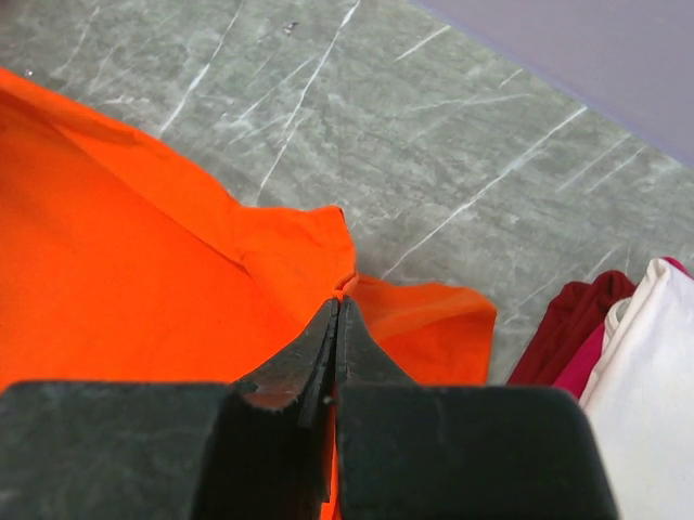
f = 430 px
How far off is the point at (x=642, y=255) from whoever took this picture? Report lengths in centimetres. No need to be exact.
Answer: about 36 cm
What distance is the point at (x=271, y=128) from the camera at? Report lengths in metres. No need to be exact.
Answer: about 0.39 m
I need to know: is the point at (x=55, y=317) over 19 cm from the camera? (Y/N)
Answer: Y
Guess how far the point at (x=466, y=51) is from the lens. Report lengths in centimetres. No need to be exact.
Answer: about 40 cm
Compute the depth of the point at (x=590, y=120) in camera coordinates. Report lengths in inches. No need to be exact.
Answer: about 15 in
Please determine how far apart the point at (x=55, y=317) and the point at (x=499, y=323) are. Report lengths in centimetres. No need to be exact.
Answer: about 36 cm
